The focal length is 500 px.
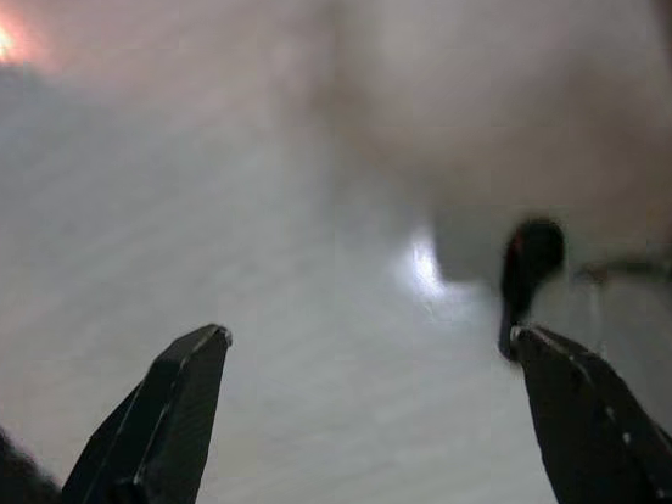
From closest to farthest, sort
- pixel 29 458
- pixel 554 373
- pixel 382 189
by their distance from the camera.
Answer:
pixel 554 373 < pixel 382 189 < pixel 29 458

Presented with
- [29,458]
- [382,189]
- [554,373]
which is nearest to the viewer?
[554,373]

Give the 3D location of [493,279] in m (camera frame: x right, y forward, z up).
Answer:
(0.196, 0.618, -0.034)

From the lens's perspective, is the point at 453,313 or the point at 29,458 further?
the point at 29,458

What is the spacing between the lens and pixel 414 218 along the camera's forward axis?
627 millimetres

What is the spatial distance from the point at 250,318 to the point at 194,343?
23.90 inches

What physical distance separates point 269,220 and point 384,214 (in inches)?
6.01

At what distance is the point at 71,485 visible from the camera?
2.67 inches

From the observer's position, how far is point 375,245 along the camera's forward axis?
2.122 feet

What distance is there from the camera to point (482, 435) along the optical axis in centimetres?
65.6

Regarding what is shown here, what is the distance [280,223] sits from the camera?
2.167 feet

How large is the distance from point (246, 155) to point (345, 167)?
13.1 cm

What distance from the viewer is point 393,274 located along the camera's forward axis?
649 mm

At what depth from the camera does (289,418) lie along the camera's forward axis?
2.325 feet

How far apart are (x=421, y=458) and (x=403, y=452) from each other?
0.026m

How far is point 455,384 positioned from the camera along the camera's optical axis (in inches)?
25.88

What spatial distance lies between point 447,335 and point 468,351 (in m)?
0.033

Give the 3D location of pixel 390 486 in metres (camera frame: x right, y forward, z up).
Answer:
(0.076, 0.692, -0.332)

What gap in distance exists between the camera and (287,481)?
0.727 m

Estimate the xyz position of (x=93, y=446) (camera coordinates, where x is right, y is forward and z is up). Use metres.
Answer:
(-0.036, 0.073, -0.029)

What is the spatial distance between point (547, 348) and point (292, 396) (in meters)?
0.638

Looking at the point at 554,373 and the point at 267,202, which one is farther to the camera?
the point at 267,202
